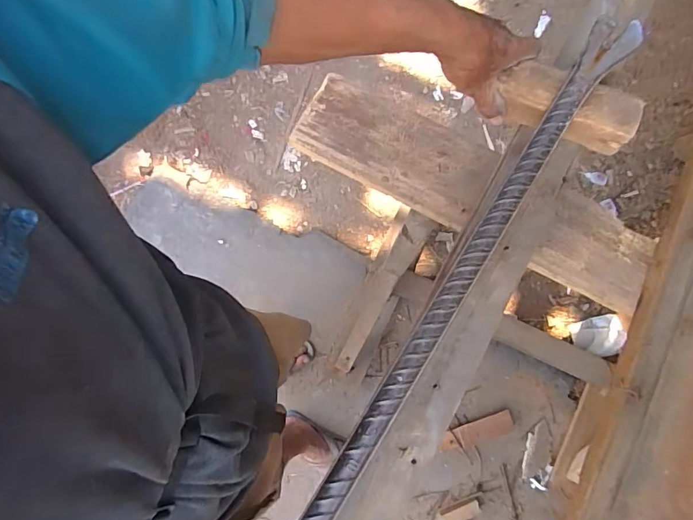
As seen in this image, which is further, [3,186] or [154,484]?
[154,484]

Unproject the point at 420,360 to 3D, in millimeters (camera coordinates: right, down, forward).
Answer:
(71, 96, 432)

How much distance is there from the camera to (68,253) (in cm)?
23.0

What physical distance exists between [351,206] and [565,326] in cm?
73.1

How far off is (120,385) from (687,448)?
0.545 m

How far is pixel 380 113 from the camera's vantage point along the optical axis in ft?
2.201

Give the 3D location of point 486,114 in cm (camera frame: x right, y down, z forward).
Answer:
(16.0, -16.6, 52.5)

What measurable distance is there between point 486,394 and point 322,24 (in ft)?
3.752

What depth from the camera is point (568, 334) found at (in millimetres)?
1310

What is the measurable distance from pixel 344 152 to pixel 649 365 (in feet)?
1.565

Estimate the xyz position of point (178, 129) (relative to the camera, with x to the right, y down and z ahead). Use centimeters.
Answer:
(-52.9, -41.2, 148.4)

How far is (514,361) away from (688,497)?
0.865 metres

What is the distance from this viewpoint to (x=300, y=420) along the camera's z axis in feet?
4.194

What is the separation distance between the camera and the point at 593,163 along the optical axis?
4.713 feet

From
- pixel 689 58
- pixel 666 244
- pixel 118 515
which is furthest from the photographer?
pixel 689 58

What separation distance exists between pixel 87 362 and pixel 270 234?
46.48 inches

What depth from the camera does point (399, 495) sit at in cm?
46.0

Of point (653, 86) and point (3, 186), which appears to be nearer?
point (3, 186)

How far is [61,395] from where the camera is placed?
208 millimetres

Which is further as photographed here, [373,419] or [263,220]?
[263,220]

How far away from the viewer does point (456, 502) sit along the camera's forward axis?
1199mm

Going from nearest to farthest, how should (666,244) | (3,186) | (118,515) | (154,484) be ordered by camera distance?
(3,186)
(118,515)
(154,484)
(666,244)

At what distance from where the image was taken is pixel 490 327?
1.630ft
